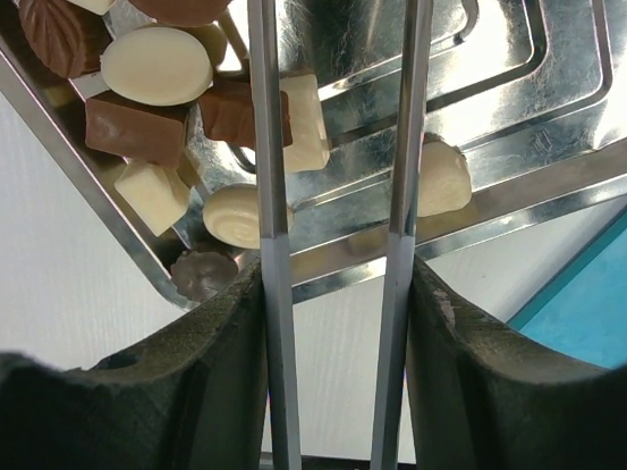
Q: In photo terms, if a rope tied to the chocolate at (134, 129) is pulled rightwards, does the chocolate at (134, 129) move toward the centre or away from the centre?
A: Toward the centre
Q: Which half of the photo, left or right, would you crop off to get rid of the chocolate at (134, 129)?
A: Left
Q: Would taping a card over the left half of the image leave the tray at (585, 49) mostly uncovered?
A: Yes
